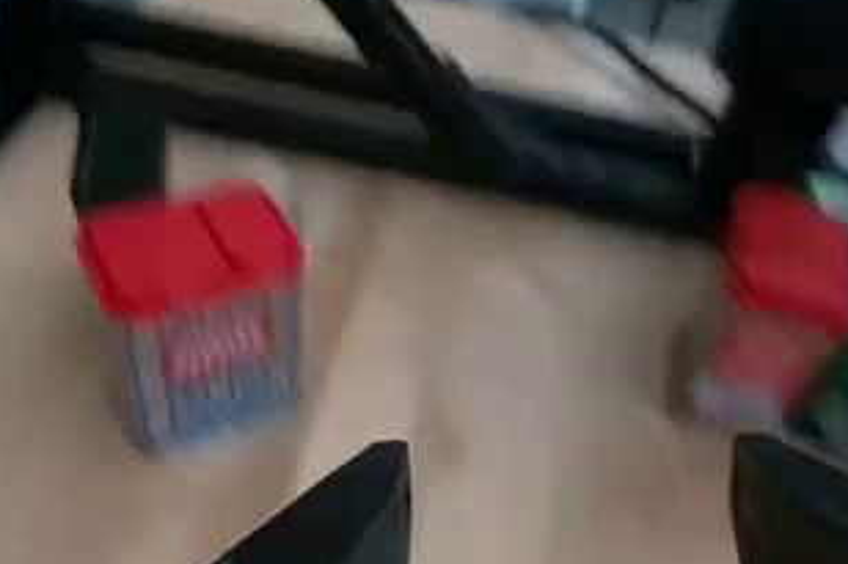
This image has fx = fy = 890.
### What gripper opening do I need for the container seen at (x=188, y=257)?
2.3 in.

### What does the container seen at (x=188, y=257) measure lengthwise?
3.4 in.

